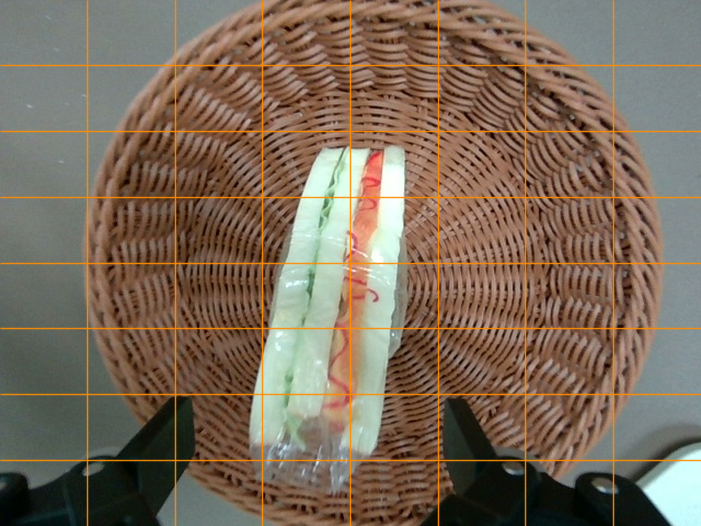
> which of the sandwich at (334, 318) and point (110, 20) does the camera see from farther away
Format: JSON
{"answer": "point (110, 20)"}
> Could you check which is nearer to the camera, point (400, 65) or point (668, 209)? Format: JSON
{"answer": "point (400, 65)"}
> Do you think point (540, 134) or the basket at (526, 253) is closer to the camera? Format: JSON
{"answer": "point (540, 134)"}
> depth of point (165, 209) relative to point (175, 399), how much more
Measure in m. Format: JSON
{"answer_m": 0.10}
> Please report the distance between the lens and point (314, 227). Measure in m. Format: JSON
{"answer_m": 0.19}
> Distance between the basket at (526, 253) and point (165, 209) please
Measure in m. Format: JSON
{"answer_m": 0.21}
